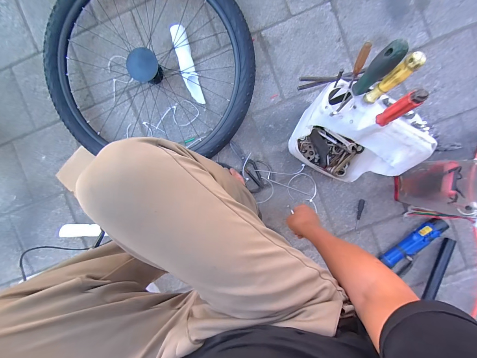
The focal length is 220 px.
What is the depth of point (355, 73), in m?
0.400
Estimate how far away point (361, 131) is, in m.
0.502
